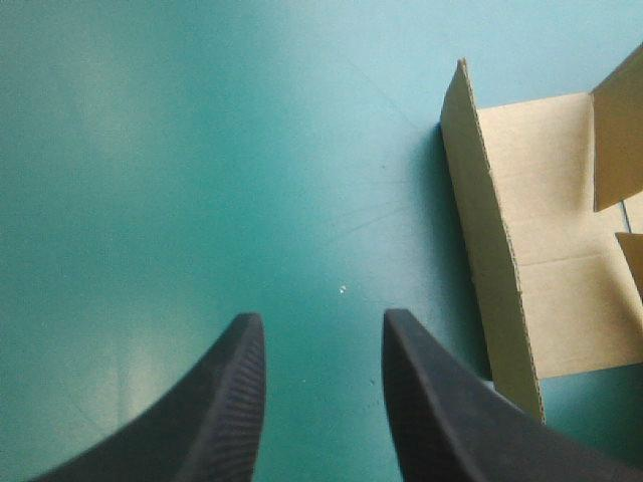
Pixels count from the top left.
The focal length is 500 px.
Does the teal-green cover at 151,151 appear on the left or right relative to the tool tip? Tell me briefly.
Relative to my fingers, the teal-green cover at 151,151 is on my left.
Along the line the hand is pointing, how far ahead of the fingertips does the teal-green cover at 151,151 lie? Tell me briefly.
The gripper's remaining advance to be level with the teal-green cover at 151,151 is 24.9 centimeters.
